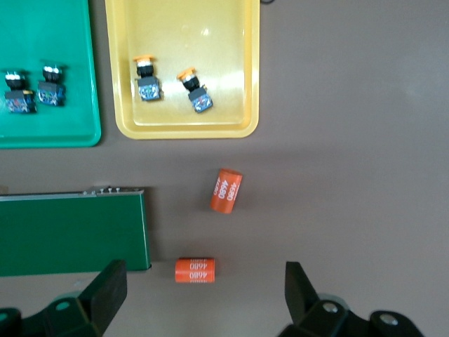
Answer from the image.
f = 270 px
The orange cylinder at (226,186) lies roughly 36.1cm from the fingertips.
